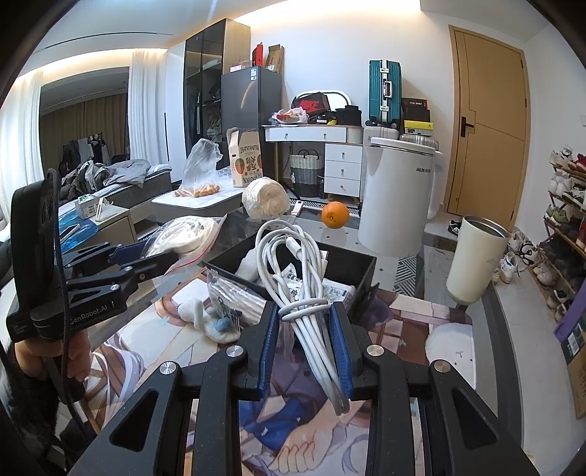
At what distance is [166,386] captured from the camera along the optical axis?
55 millimetres

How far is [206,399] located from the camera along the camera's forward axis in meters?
0.052

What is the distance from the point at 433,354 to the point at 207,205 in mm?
1039

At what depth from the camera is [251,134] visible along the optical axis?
1160mm

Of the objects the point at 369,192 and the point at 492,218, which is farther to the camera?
the point at 492,218

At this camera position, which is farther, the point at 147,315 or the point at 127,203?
the point at 127,203

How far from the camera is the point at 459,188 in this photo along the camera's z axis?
1.850 m

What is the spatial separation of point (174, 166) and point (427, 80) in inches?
134.93

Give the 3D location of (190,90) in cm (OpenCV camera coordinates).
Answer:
(-149.3, -216.2, 210.6)

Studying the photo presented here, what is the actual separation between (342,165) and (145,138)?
2.943 meters

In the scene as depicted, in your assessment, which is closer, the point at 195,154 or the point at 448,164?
the point at 195,154

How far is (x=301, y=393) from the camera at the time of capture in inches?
7.45

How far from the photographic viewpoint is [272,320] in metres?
0.103

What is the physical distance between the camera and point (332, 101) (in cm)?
194.2

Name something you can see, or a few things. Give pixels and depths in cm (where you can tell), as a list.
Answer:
- white tumbler [474,264]: 25.3 cm
- black open box [361,275]
- white electric kettle [397,197]: 37.2 cm
- white plush toy [205,318]: 23.9 cm

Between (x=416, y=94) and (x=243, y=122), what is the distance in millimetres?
1790

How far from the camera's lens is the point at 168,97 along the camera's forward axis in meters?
2.229

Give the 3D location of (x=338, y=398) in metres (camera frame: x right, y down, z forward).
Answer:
(0.017, 0.069, 0.090)
